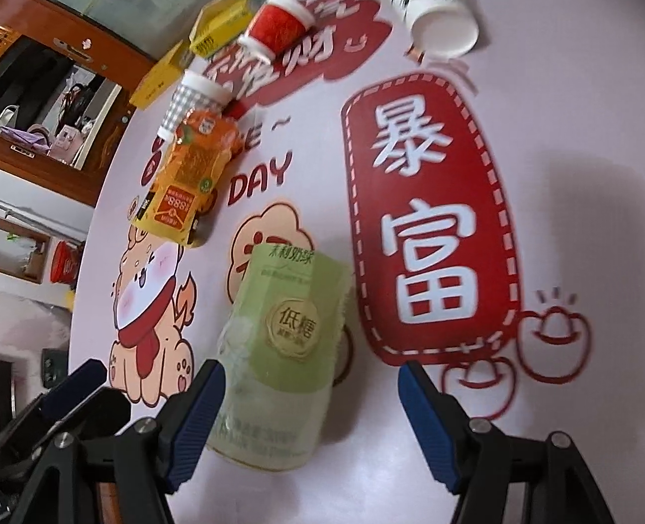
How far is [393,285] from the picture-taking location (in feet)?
0.534

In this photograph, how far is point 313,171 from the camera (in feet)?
0.715

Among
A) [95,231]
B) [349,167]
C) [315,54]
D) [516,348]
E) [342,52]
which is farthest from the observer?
[95,231]

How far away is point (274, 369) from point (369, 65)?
0.822 ft

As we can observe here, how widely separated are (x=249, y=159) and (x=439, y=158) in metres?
0.170

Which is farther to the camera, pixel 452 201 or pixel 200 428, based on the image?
pixel 452 201

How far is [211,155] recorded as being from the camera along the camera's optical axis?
242 mm

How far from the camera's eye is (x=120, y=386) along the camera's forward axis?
0.288 m

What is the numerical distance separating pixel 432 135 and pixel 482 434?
0.172 meters

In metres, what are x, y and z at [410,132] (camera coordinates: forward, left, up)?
(0.186, -0.059, 0.087)

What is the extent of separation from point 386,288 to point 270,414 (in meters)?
0.090

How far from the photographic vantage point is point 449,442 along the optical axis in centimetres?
6.7

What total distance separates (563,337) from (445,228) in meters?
0.086

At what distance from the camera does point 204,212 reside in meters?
0.277

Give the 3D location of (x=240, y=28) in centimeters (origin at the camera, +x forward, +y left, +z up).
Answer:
(40.2, 13.5, 41.1)

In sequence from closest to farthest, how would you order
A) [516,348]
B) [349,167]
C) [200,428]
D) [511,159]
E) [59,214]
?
[200,428]
[516,348]
[511,159]
[349,167]
[59,214]

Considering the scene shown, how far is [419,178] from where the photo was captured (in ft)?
0.567

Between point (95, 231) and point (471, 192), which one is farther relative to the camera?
point (95, 231)

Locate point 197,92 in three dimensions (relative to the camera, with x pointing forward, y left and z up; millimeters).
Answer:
(276, 134, 189)

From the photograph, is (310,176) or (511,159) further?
(310,176)

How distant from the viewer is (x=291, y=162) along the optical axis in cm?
23.4

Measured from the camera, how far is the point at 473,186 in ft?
0.506

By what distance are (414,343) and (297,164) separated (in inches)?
6.20
